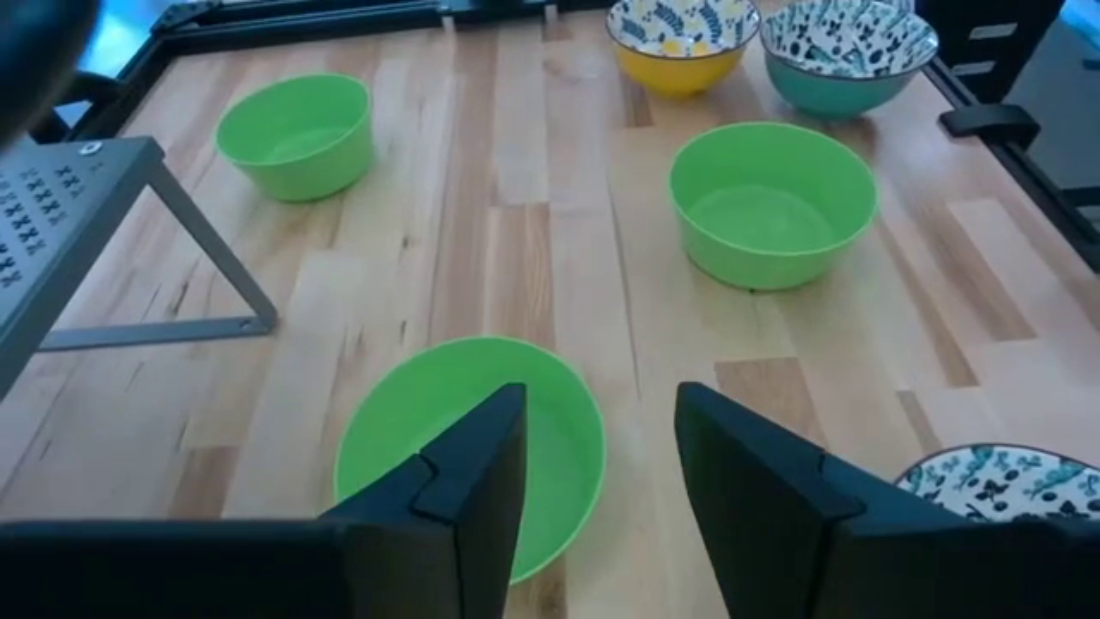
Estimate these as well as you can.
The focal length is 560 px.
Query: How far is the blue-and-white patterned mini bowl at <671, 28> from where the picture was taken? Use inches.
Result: 19.4 inches
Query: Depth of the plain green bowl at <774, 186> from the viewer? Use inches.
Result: 15.1 inches
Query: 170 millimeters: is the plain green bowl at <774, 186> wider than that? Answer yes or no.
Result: No
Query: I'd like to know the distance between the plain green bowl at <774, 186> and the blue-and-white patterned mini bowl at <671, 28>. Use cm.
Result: 20.4 centimeters
